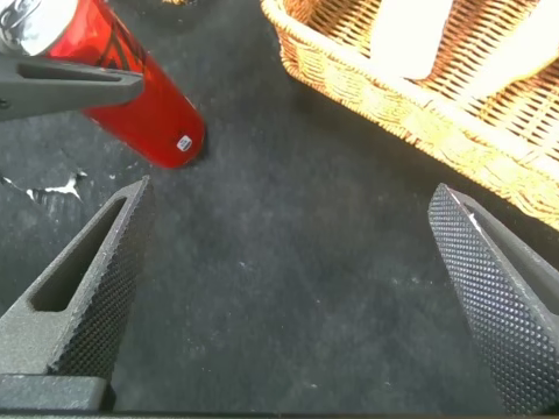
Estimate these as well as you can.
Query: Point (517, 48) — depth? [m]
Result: 0.228 metres
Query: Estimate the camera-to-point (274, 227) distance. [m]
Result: 0.279 metres
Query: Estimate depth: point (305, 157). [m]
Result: 0.286 metres
